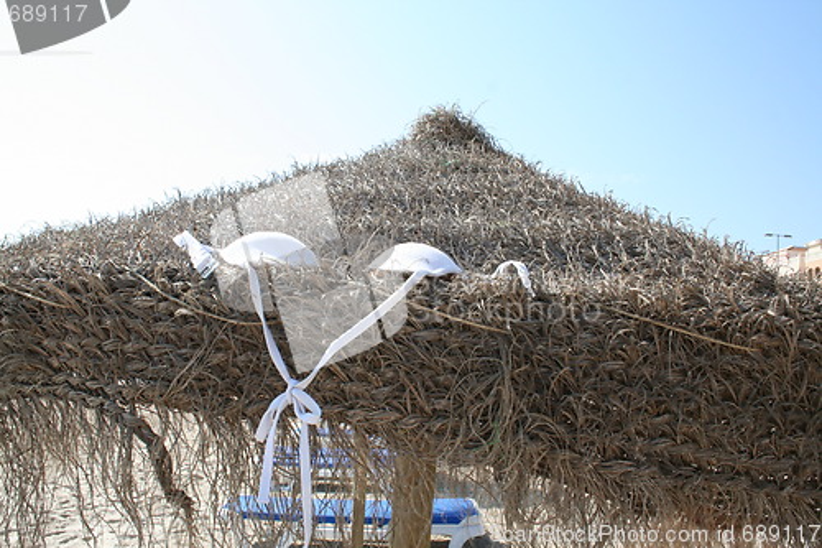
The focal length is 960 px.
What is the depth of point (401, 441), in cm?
148.7
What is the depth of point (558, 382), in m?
1.457
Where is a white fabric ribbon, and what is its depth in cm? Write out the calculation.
Pixel: (301, 395)
Edges: (265, 501), (420, 270)
Size in the image = √((420 − 265)² + (501 − 270)²) = 278 px
Physical size ≈ 42.0 cm
Depth = focal length × physical size ÷ size in the image = 960 × 42.0 ÷ 278 = 145.0 cm
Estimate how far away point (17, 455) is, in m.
1.657
